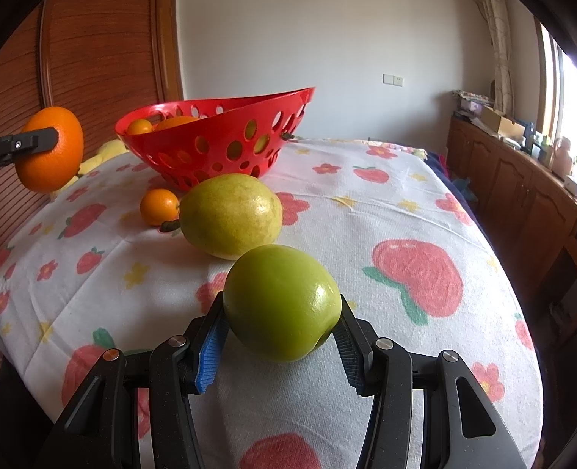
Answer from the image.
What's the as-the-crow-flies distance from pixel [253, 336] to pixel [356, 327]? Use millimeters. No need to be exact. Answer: approx. 41 millimeters
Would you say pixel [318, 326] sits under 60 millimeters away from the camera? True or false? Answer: false
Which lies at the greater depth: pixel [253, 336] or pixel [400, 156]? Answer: pixel [400, 156]
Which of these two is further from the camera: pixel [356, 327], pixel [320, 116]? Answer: pixel [320, 116]
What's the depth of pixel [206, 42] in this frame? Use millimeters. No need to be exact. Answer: approx. 1511 millimeters
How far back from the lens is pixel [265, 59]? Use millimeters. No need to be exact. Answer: approx. 1586 millimeters
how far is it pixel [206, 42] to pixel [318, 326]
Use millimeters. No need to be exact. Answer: approx. 2427 millimeters
